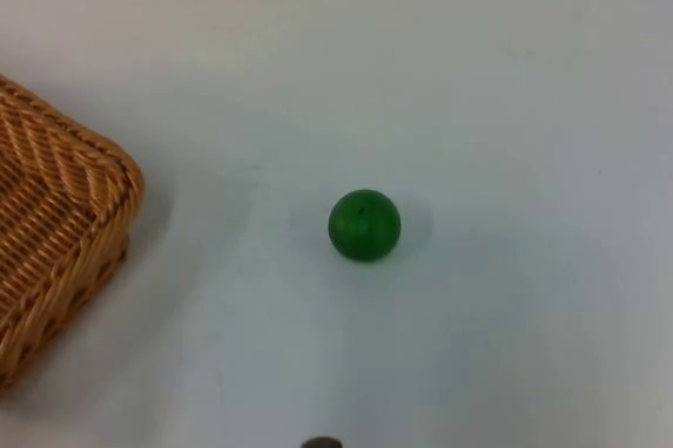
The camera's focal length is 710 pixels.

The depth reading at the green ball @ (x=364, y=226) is 42.3 centimetres.
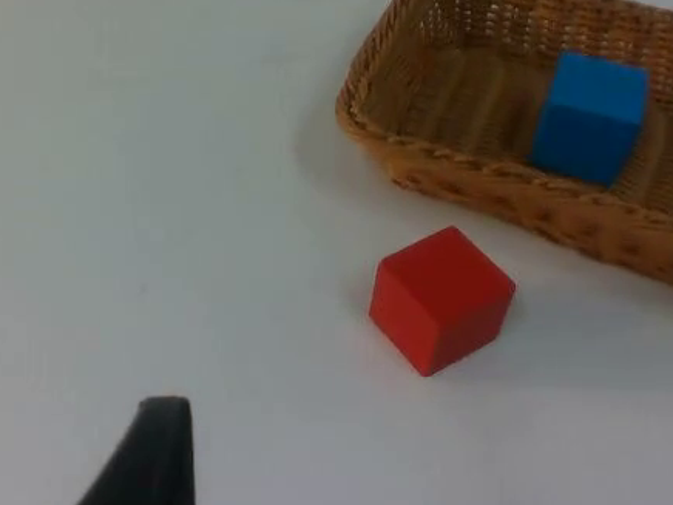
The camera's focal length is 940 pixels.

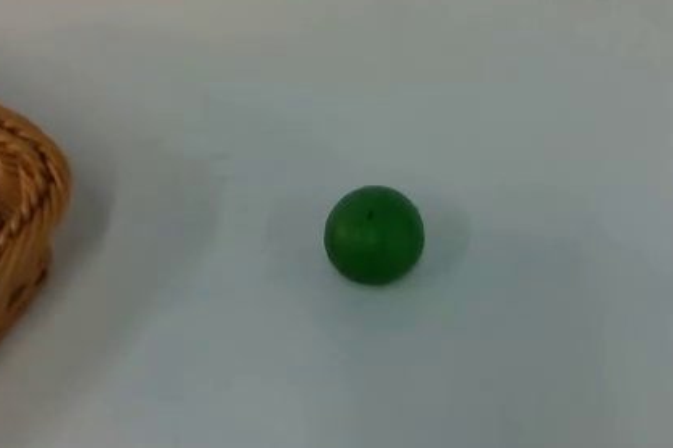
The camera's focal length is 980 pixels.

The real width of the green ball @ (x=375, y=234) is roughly 4.4 centimetres.
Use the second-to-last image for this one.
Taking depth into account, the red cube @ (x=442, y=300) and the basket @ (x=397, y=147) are 10.1 centimetres apart.
